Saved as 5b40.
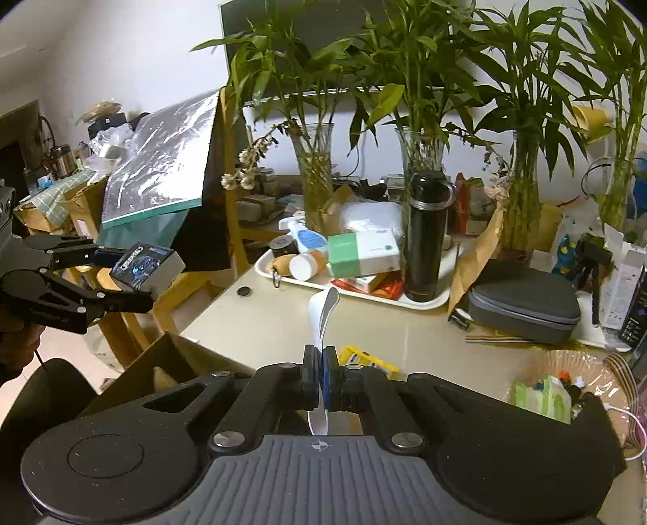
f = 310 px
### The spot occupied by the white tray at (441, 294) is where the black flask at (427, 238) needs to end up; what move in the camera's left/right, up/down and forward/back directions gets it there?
5.4 cm right / 9.6 cm down / 6.7 cm forward

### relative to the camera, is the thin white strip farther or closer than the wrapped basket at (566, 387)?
closer

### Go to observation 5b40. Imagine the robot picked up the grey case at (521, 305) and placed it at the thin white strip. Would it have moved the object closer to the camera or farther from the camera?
closer

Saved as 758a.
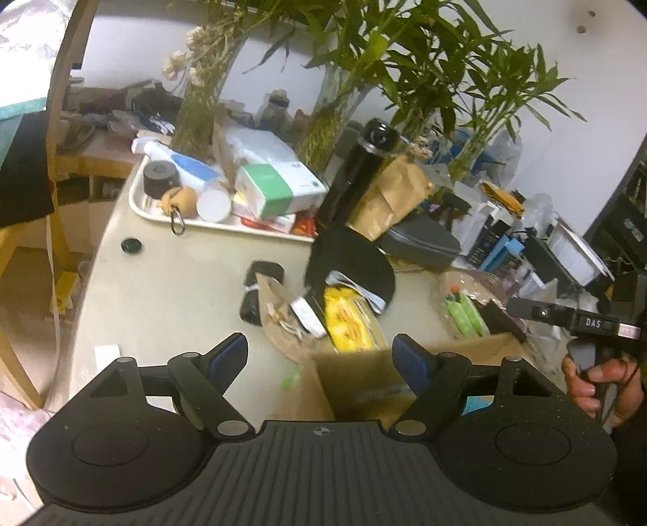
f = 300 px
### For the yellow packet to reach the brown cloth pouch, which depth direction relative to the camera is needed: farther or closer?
farther

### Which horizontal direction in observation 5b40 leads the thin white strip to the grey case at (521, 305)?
right

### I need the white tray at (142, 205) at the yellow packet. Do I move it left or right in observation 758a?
right

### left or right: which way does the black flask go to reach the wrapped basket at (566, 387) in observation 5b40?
right

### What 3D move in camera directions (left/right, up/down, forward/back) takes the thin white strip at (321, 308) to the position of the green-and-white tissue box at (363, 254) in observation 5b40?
7.8 cm right / 6.1 cm up / 39.2 cm forward

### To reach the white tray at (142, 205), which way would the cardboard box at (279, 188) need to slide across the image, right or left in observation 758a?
left

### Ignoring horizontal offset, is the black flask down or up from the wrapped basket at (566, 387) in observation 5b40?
up

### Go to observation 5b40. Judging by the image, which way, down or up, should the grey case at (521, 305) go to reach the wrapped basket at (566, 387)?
down

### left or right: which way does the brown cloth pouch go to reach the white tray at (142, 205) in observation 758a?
left

